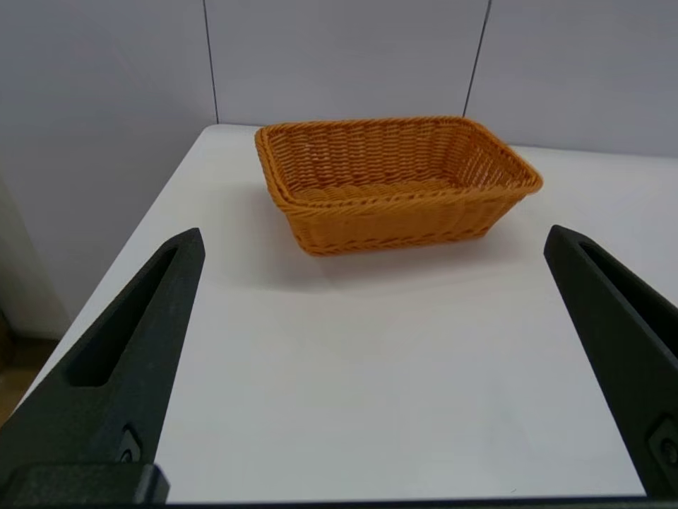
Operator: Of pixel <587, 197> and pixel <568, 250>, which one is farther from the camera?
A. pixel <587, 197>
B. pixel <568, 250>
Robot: A
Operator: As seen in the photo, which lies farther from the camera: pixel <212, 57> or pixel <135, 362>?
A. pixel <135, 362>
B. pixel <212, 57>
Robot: B
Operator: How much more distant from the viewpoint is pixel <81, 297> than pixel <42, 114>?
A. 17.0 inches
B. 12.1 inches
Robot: B
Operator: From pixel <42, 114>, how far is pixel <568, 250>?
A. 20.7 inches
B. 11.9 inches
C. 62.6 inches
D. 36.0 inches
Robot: D
